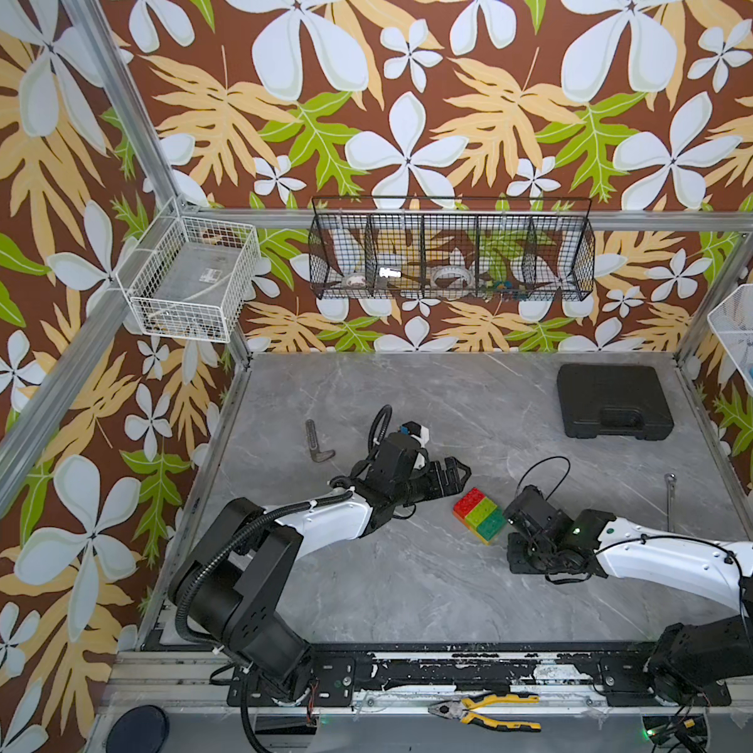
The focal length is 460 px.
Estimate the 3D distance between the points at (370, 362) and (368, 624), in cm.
64.6
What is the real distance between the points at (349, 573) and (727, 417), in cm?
92.8
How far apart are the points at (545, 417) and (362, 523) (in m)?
0.61
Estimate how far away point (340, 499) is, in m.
0.64
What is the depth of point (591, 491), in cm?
99.2
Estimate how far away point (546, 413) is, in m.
1.13
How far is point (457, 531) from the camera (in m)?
0.93
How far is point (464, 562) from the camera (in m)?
0.89
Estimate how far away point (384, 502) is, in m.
0.71
